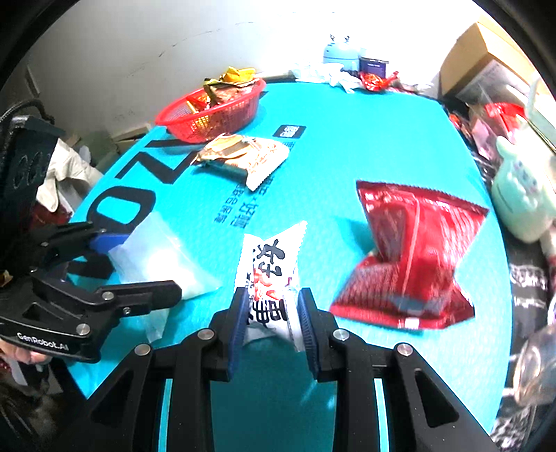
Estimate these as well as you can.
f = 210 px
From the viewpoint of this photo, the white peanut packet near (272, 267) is 11 cm away.
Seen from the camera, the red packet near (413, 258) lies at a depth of 9 cm.
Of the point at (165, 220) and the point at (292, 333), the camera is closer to the point at (292, 333).
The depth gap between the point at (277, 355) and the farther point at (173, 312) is 3 cm.
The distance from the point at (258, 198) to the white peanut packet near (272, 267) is 10 cm.
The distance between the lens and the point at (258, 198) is 20 cm.
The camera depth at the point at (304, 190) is 19 cm.
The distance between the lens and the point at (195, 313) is 14 cm.
